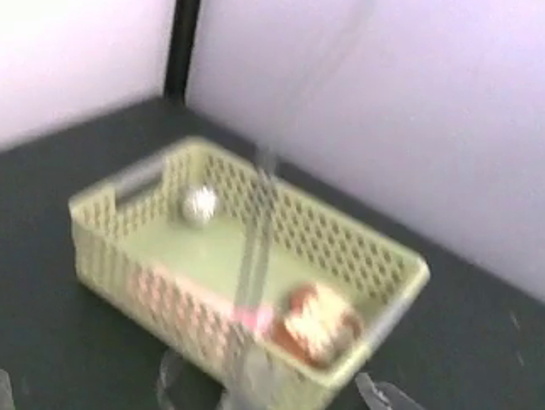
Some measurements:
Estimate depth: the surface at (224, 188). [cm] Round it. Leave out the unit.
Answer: 76
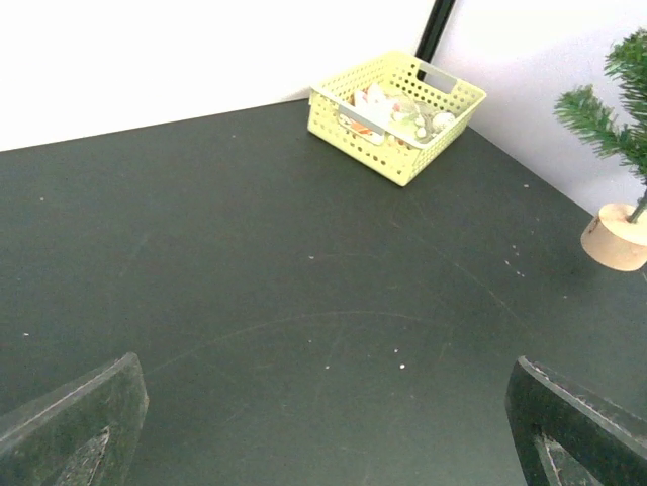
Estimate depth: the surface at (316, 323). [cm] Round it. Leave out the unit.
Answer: 42
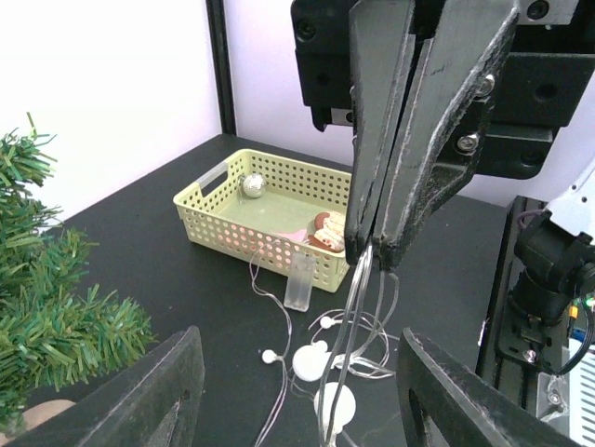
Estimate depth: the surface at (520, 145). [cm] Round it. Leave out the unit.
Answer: 14
